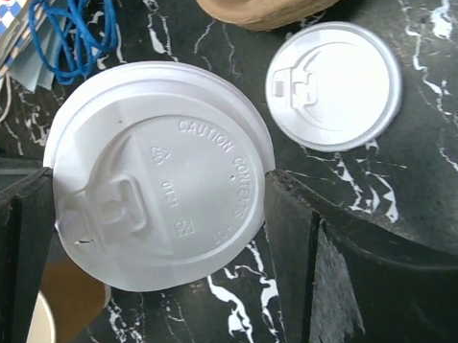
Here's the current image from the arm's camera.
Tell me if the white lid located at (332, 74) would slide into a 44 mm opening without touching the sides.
No
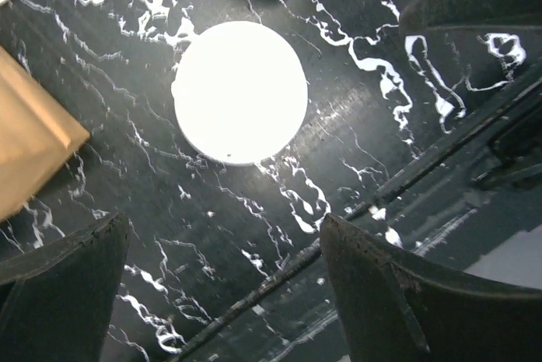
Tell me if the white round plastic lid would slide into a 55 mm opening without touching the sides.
No
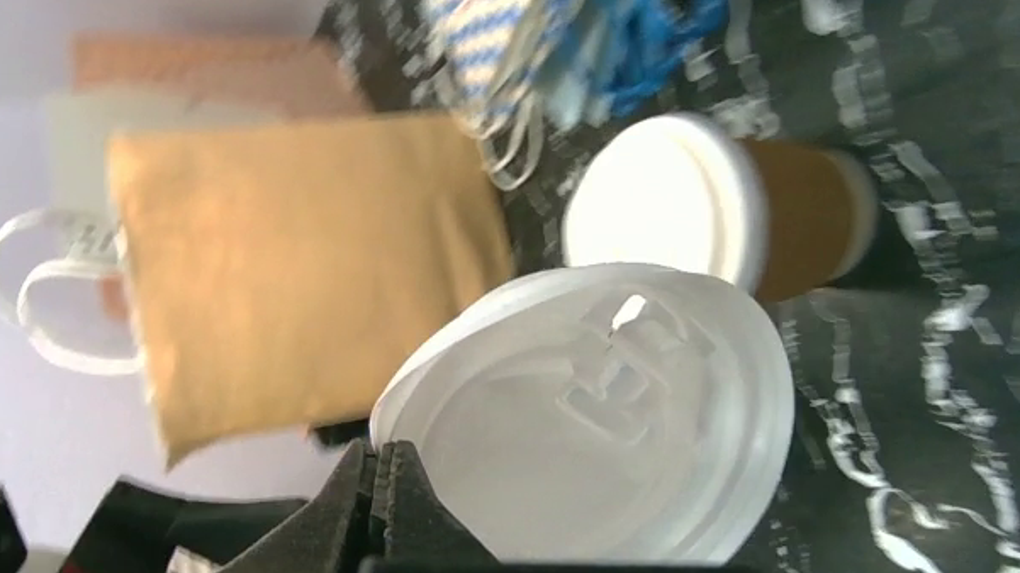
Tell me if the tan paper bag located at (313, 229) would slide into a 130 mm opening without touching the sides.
No
